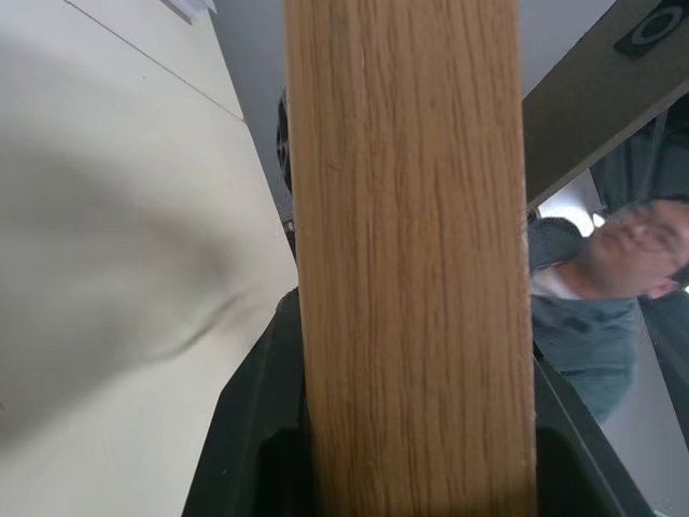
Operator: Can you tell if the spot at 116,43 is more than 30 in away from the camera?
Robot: Nope.
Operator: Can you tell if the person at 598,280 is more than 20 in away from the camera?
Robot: Yep.
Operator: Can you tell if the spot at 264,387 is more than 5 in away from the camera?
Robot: Nope.
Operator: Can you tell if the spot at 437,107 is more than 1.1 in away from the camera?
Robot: Yep.
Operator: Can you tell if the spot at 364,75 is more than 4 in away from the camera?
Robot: Nope.
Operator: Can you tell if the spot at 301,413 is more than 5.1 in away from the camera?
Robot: Nope.
